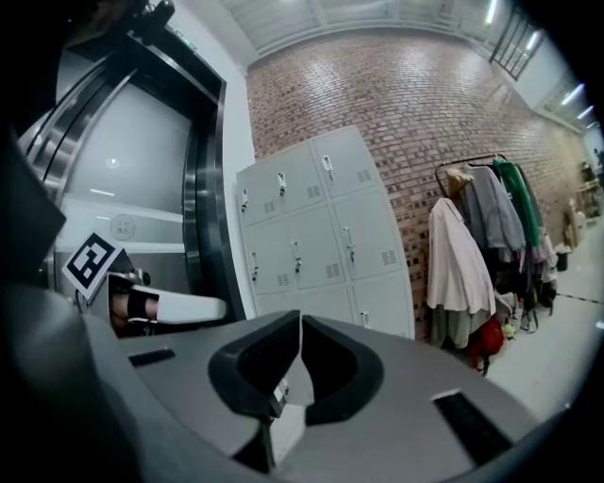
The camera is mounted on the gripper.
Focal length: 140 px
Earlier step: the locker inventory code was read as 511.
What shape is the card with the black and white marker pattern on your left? The marker card is square.
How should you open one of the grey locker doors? Grip its handle and pull gently.
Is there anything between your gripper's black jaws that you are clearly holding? Nothing clearly held
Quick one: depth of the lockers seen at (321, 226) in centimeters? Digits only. 74.9
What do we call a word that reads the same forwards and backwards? It is called a palindrome.
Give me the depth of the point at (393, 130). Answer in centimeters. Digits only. 100.5
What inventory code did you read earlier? 511
